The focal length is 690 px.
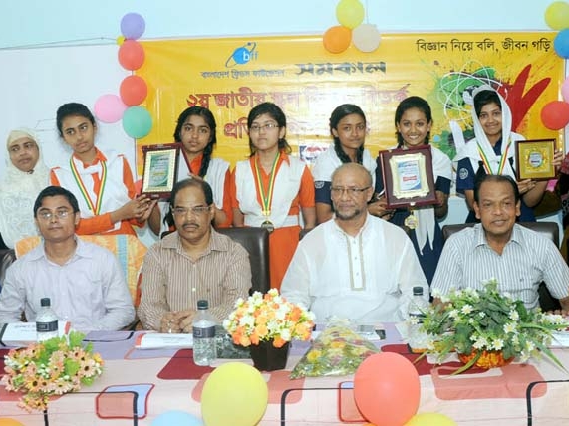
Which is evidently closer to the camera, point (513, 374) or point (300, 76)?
point (513, 374)

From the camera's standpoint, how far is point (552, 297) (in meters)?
3.55

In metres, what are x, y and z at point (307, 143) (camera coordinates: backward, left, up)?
(-5.42, -0.18, 0.54)

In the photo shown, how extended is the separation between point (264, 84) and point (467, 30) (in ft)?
5.28

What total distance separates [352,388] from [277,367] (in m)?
0.30

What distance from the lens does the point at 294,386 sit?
7.09 ft

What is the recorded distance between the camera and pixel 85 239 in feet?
12.5

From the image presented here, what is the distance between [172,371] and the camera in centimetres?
233

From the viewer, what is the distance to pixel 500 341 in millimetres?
2135

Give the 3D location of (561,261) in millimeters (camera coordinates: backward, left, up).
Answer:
(-3279, -1326, -231)

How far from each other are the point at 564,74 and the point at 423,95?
1.09m

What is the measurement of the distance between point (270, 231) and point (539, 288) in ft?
5.56

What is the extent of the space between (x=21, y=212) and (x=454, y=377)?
11.3ft

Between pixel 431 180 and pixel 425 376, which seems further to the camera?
pixel 431 180

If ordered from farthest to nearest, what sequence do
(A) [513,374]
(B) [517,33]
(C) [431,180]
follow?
(B) [517,33]
(C) [431,180]
(A) [513,374]

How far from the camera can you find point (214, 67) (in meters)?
5.34

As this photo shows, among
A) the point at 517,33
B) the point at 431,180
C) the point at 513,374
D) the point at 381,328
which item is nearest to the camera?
the point at 513,374

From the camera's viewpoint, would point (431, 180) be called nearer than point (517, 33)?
Yes

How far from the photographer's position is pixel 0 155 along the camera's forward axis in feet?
18.2

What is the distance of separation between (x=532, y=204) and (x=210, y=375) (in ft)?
10.6

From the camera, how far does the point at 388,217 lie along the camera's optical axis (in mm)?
4382

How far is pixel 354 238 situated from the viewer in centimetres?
346

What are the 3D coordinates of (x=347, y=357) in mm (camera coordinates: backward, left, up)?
(-2299, -210, -483)
